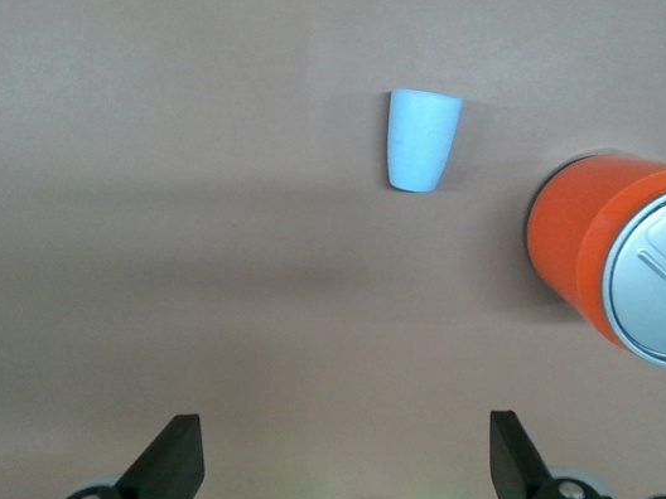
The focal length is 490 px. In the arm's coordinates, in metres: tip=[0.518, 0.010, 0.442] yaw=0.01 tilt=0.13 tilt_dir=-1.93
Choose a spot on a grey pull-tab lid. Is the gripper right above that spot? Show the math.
Grey pull-tab lid: pixel (652, 260)
Spot straight below the gripper: (383, 205)
Error right in the picture ≈ 0.229 m
Error up in the picture ≈ -0.016 m
Picture right, in the arm's axes = (cos(yaw), sin(yaw)) = (cos(0.01), sin(0.01)) = (1.000, 0.010)
Picture up, in the arm's axes = (-sin(yaw), cos(yaw)) = (-0.010, 1.000)
Move = error right · picture right + error up · picture up = 0.229 · (1.000, 0.010) + (-0.016) · (-0.010, 1.000) = (0.229, -0.014) m
Target = tip + move = (0.518, 0.010) + (0.229, -0.014) = (0.747, -0.004) m
Length of the move = √(0.229² + (-0.014)²) = 0.229 m
Lined up (within 0.02 m)? 0.229 ≥ 0.02, so no
